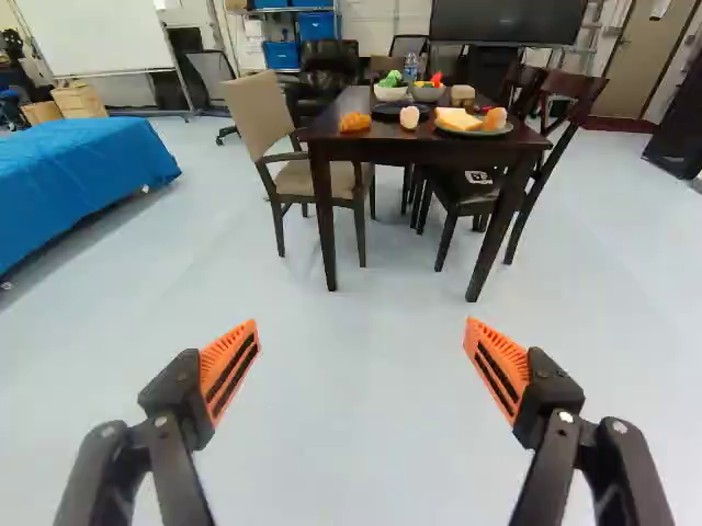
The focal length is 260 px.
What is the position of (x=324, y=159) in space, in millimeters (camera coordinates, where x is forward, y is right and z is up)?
(872, -124, 382)

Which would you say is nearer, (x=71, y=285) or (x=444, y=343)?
(x=444, y=343)

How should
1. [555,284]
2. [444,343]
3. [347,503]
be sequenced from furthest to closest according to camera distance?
[555,284]
[444,343]
[347,503]

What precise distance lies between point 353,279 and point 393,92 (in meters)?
0.910

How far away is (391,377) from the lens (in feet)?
3.303

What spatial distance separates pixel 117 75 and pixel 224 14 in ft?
6.723

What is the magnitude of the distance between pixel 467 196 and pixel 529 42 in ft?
11.237

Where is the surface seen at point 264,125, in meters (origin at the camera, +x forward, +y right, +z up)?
(1.125, -0.417, 0.642)

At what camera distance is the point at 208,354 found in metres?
0.137

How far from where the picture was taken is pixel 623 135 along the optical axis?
11.618 ft

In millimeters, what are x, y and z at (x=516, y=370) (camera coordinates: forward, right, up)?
(127, 76, -48)

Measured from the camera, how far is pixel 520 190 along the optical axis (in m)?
0.876

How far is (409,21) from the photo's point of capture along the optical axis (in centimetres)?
363.1

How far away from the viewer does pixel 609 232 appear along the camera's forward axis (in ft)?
5.632

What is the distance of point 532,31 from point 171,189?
4.253 m

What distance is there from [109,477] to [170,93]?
573.6 cm

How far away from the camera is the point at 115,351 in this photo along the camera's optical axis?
1102 millimetres

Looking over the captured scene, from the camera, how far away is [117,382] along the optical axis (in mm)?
1006

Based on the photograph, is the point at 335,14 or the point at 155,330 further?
the point at 335,14

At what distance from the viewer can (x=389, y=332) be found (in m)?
1.150

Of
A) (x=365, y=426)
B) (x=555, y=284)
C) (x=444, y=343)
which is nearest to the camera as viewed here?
(x=365, y=426)

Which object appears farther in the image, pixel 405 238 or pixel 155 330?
pixel 405 238

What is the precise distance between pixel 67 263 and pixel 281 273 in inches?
52.70
